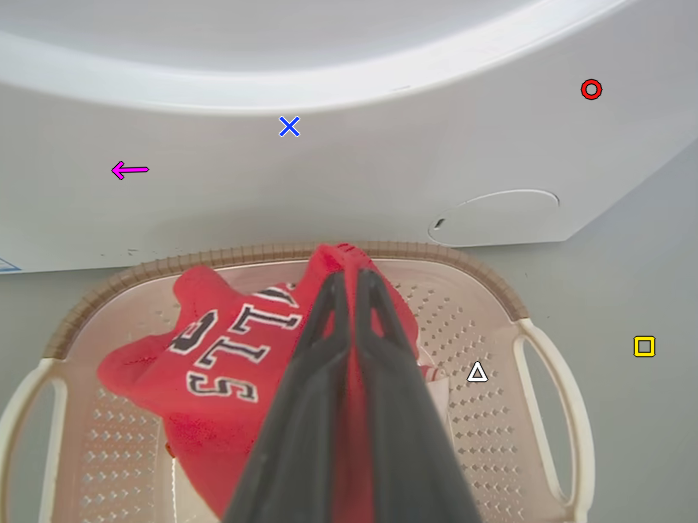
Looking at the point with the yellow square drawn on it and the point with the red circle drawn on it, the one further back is the point with the yellow square drawn on it.
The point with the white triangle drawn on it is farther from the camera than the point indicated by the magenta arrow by 0.052 m.
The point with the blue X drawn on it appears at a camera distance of 0.245 m.
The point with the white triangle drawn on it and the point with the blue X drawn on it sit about 0.224 m from each other.
